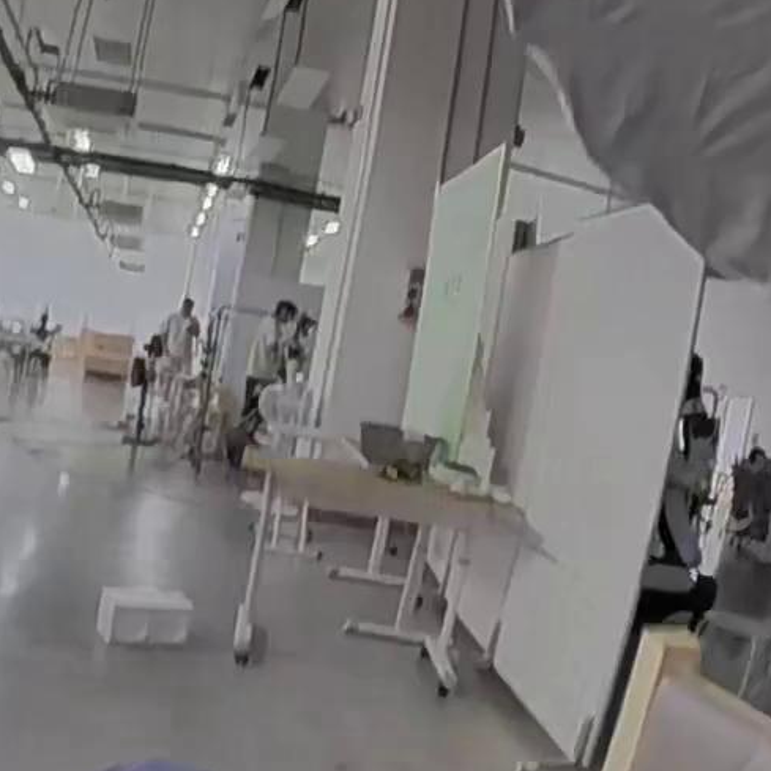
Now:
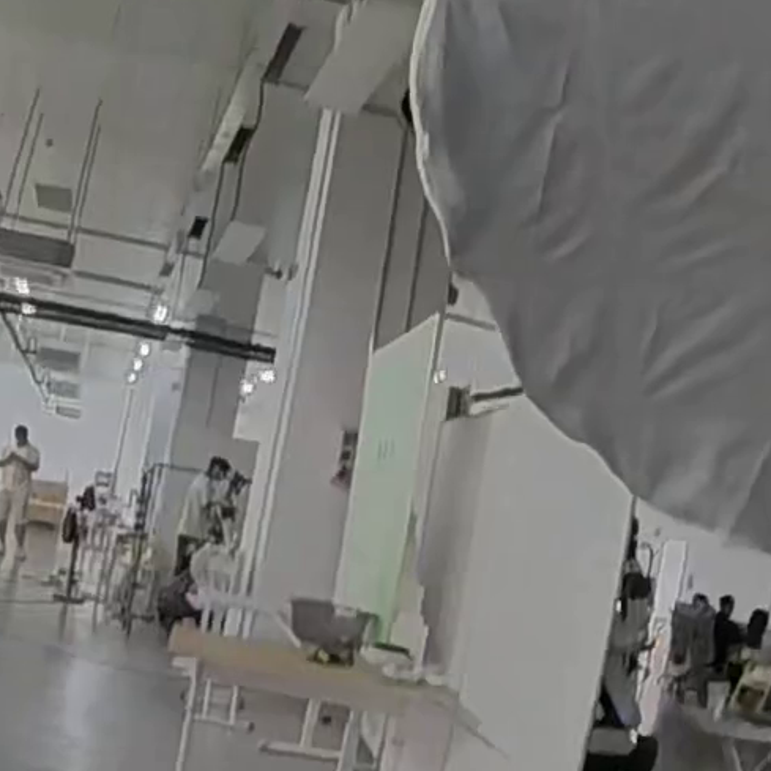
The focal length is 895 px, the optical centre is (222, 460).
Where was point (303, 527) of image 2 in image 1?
[370, 362]
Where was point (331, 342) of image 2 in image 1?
[397, 185]
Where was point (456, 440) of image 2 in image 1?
[522, 272]
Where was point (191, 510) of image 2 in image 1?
[258, 352]
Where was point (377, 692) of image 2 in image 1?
[445, 508]
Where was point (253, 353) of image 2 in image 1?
[317, 203]
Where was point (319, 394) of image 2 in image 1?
[385, 235]
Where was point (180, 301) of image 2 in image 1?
[244, 150]
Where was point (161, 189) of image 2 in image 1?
[222, 39]
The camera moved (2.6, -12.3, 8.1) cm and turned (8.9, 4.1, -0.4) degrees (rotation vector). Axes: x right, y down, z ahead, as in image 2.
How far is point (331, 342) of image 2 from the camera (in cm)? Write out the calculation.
Same point in image 1: (397, 185)
Lens distortion: too large to triangulate
Depth by eye ≈ 593.5 cm
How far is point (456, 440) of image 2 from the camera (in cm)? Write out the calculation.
Same point in image 1: (522, 272)
Lens distortion: too large to triangulate
Depth by eye ≈ 393.3 cm
